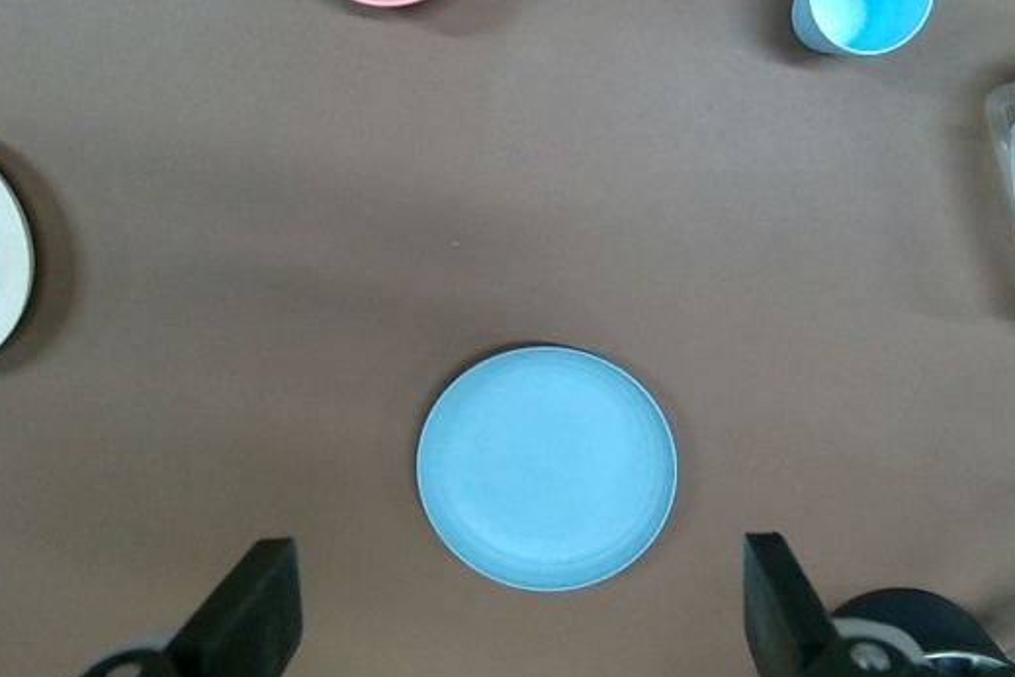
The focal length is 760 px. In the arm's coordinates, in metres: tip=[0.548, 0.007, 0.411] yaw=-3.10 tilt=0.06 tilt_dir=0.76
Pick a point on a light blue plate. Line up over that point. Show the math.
Light blue plate: at (544, 452)
Going straight down, the gripper lands at: (577, 263)
Gap right in the picture ≈ -0.027 m
Gap up in the picture ≈ -0.152 m
Picture right, in the arm's axes = (cos(yaw), sin(yaw)) = (cos(-3.10), sin(-3.10)) = (-0.999, -0.042)
Picture up, in the arm's axes = (-sin(yaw), cos(yaw)) = (0.042, -0.999)
Move = gap right × picture right + gap up × picture up = -0.027 × (-0.999, -0.042) + (-0.152) × (0.042, -0.999) = (0.021, 0.153) m
Goal = tip + move = (0.548, 0.007) + (0.021, 0.153) = (0.569, 0.160) m
Length of the move = √(0.021² + 0.153²) = 0.154 m
Lined up before the move (within 0.02 m)? 0.154 ≥ 0.02, so no
